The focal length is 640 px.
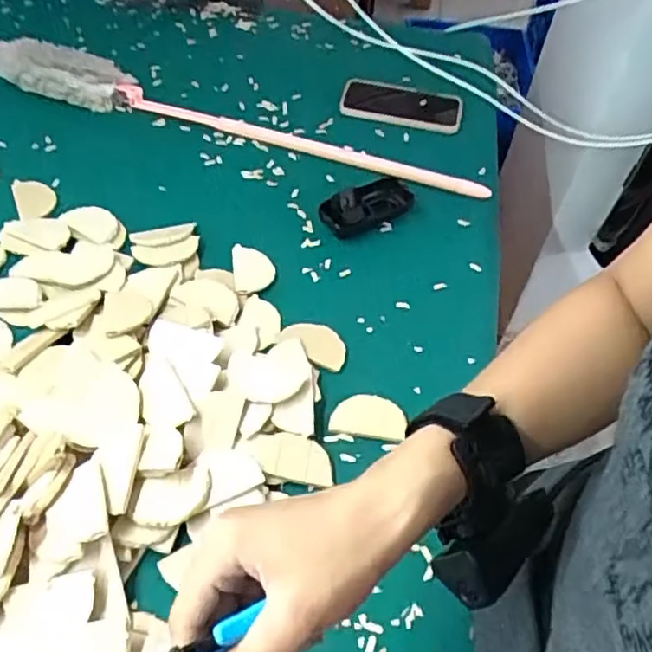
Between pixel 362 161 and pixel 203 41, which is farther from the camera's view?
pixel 203 41

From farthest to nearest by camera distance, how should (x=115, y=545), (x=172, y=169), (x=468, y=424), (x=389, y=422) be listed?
1. (x=172, y=169)
2. (x=389, y=422)
3. (x=115, y=545)
4. (x=468, y=424)

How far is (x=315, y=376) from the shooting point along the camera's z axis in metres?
0.586

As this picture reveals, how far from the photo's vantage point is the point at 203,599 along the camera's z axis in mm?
269

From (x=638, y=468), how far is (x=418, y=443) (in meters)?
0.107

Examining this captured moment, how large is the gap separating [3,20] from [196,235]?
0.600m

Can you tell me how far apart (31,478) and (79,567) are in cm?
7.7

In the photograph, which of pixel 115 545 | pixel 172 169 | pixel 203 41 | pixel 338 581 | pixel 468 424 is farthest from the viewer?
pixel 203 41

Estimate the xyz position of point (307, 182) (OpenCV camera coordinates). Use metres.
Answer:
(-0.022, -0.172, 0.772)

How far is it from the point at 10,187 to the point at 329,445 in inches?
18.79

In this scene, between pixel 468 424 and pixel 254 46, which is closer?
pixel 468 424

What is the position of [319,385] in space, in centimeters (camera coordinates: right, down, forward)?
(-0.6, 5.6, 59.6)

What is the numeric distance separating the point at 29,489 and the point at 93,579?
0.079 m

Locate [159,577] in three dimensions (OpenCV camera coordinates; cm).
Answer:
(-12.6, 19.0, 48.0)

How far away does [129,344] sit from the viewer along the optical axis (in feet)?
1.874

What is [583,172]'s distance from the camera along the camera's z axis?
101.4 centimetres

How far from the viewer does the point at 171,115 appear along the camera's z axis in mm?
832

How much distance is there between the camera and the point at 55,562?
17.45 inches

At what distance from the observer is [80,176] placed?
0.767 metres

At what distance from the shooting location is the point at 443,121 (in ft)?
2.799

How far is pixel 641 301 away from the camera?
325 mm

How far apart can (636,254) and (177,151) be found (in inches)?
23.26
